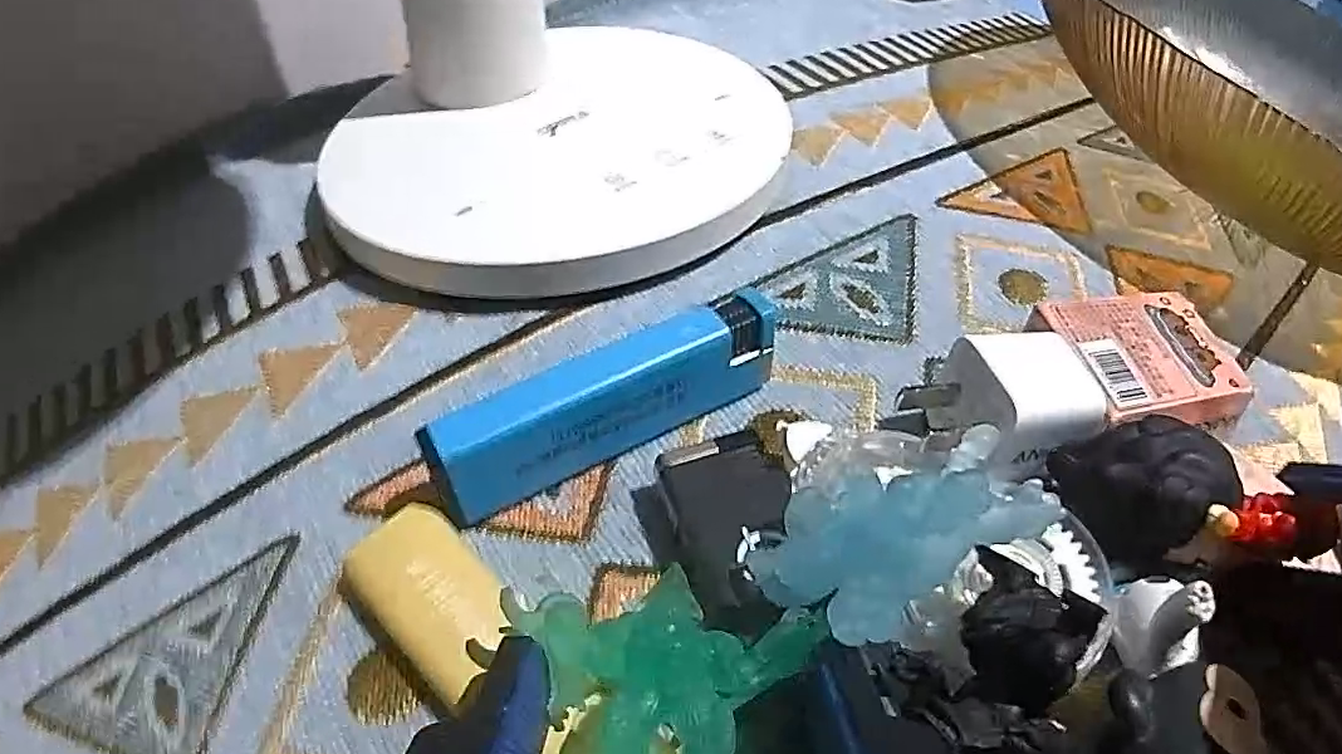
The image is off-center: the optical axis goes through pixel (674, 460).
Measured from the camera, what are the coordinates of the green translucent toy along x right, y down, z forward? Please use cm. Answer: -0.1, 3.6, 11.7
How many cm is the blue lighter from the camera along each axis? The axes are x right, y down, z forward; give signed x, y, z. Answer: -1.7, -1.0, 15.3
